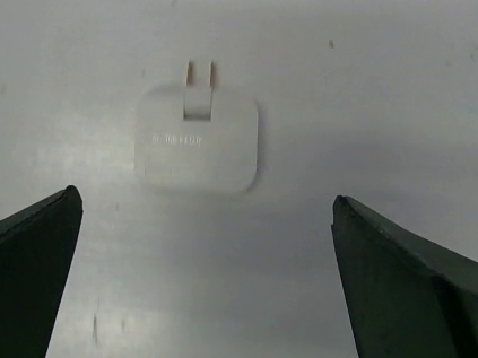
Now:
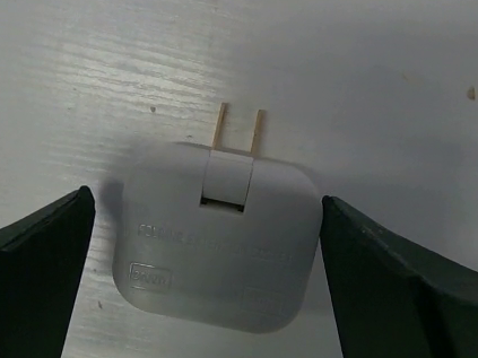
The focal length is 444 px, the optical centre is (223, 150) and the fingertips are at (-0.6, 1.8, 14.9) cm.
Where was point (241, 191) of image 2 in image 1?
[207, 108]
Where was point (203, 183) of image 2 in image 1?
[184, 107]
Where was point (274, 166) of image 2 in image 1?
[225, 92]
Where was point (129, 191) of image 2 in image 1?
[138, 116]
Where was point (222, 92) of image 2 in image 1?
[187, 54]
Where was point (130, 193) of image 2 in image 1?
[139, 117]
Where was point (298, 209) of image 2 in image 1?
[243, 115]
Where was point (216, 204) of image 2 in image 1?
[193, 118]
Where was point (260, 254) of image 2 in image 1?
[224, 145]
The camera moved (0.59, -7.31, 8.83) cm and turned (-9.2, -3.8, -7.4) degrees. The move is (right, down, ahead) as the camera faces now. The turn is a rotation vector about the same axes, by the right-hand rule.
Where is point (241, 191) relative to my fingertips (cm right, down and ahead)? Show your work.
Same point in image 1: (207, 108)
Lens distortion: small
Corrected for the turn = (207, 108) rotated by (9.2, 3.8, 7.4) degrees = (247, 35)
Parallax in y = 35 - 191 = -156 px
Pixels from centre = 35 - 150 = -115 px
Depth = (focal length * move down - pixels from centre * move ahead) / parallax = (444 * (-7.31) - (-115) * 8.83) / (-156) = (-3245.64 - (-1015.45)) / (-156) = -2230.19 / (-156) = 14.3 cm
Right of the camera = (x - centre x) * depth / focal length = (241 - 223) * 14.3 / 444 = 0.6 cm
Down from the camera = (y - centre y) * depth / focal length = (191 - 150) * 14.3 / 444 = 1.3 cm
Offset = (right, down, depth) - fingertips = (0.6, 1.3, 14.3) - (-0.6, 1.8, 14.9) = (1.2, -0.5, -0.6) cm
Between the fingers? yes
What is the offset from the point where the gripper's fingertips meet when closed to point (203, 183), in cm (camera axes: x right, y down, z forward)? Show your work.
Same point in image 1: (184, 107)
Lens distortion: small
Corrected for the turn = (184, 107) rotated by (9.2, 3.8, 7.4) degrees = (224, 31)
Parallax in y = 31 - 183 = -152 px
Pixels from centre = 31 - 150 = -119 px
Depth = (focal length * move down - pixels from centre * move ahead) / parallax = (444 * (-7.31) - (-119) * 8.83) / (-152) = (-3245.64 - (-1050.77)) / (-152) = -2194.87 / (-152) = 14.4 cm
Right of the camera = (x - centre x) * depth / focal length = (203 - 223) * 14.4 / 444 = -0.6 cm
Down from the camera = (y - centre y) * depth / focal length = (183 - 150) * 14.4 / 444 = 1.1 cm
Offset = (right, down, depth) - fingertips = (-0.6, 1.1, 14.4) - (-0.6, 1.8, 14.9) = (0.0, -0.7, -0.5) cm
Between the fingers? yes
